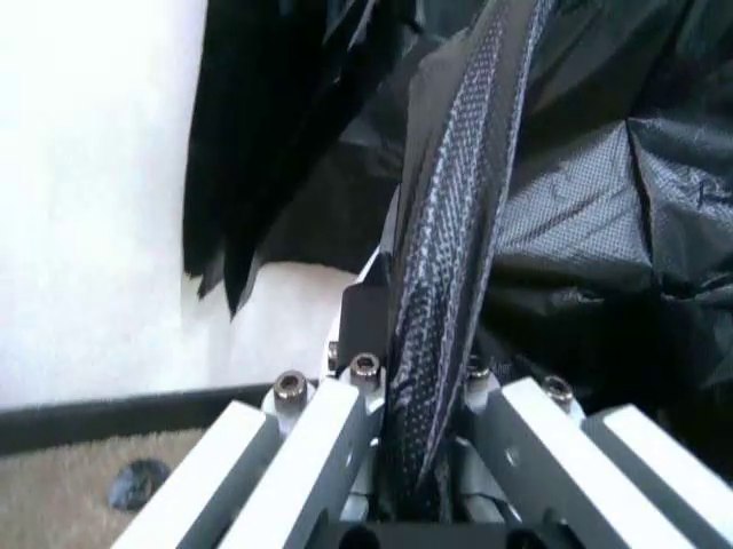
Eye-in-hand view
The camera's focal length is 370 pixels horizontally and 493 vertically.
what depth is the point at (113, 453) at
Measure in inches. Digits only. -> 18.4
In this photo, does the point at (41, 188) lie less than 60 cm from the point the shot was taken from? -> yes
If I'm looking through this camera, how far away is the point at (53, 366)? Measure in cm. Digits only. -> 41.6
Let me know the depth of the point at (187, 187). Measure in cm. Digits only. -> 33.4
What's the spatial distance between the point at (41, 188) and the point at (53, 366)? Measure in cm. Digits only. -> 16.9
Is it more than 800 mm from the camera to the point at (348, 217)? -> no
